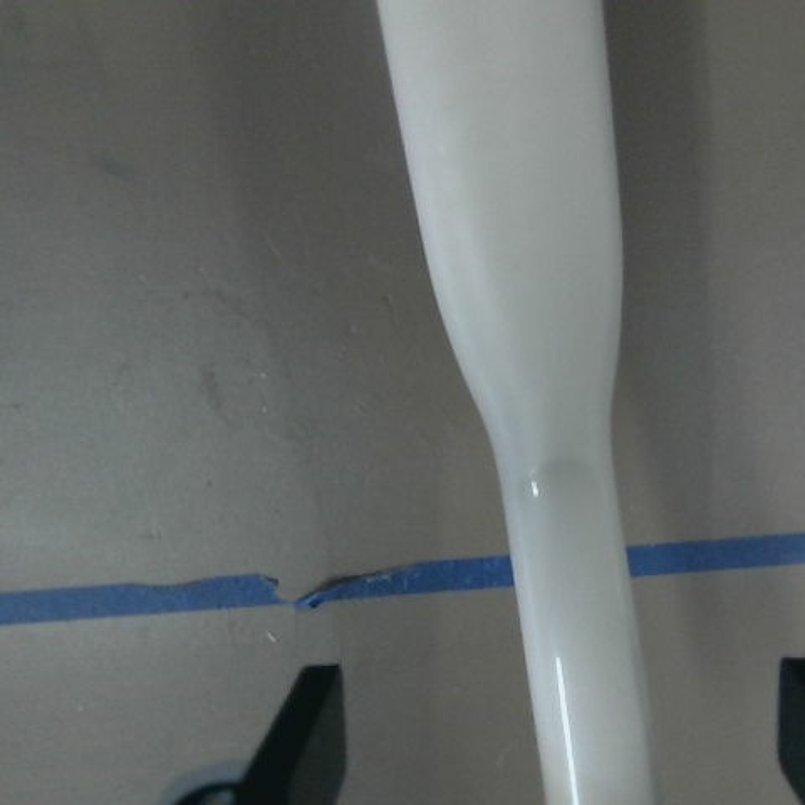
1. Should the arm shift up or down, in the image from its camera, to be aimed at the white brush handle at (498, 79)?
up
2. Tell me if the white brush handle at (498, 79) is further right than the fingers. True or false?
false
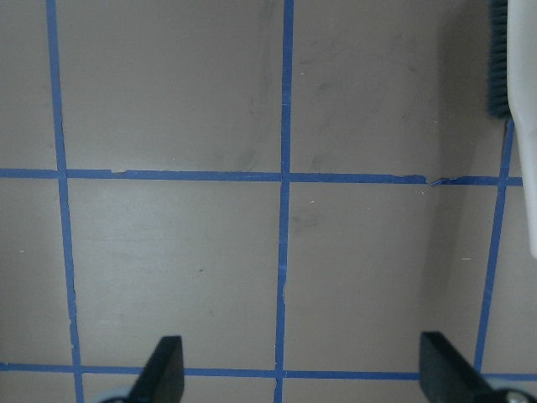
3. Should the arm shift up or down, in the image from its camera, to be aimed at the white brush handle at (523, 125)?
up
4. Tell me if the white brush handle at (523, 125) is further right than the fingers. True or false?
true
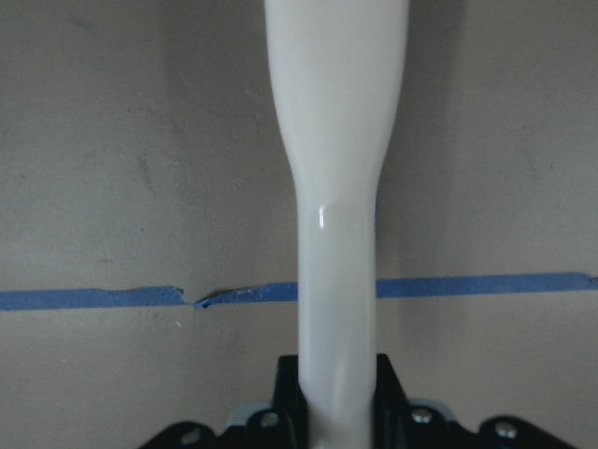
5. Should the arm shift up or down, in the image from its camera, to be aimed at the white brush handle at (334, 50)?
up
